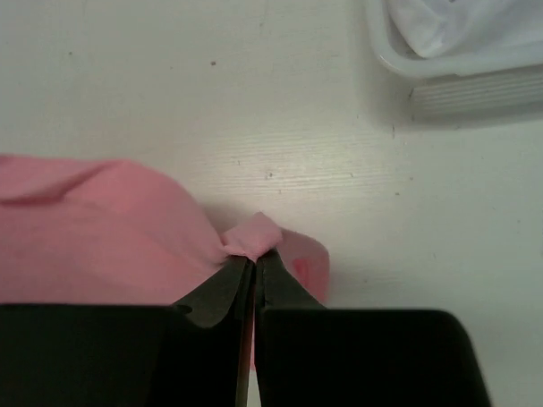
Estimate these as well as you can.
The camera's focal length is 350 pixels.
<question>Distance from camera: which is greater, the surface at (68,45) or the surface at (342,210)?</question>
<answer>the surface at (68,45)</answer>
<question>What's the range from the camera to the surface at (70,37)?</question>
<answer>about 47.6 cm</answer>
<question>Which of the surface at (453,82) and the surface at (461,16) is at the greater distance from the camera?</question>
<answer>the surface at (453,82)</answer>
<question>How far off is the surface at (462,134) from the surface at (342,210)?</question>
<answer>about 14.8 cm</answer>
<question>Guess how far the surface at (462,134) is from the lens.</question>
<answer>about 36.4 cm</answer>
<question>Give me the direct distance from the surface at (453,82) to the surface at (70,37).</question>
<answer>about 49.0 cm</answer>
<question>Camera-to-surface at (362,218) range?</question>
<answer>about 37.8 cm</answer>
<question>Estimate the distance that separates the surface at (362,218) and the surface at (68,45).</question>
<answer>about 45.2 cm</answer>
